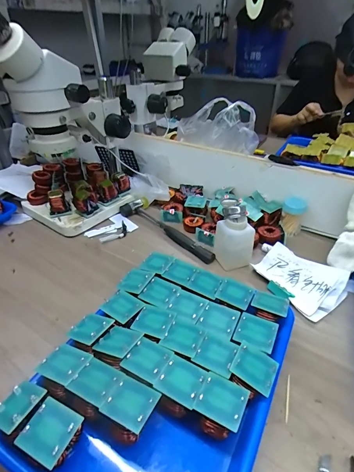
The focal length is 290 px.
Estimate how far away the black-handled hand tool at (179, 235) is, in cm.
62.5
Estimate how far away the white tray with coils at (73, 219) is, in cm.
69.5
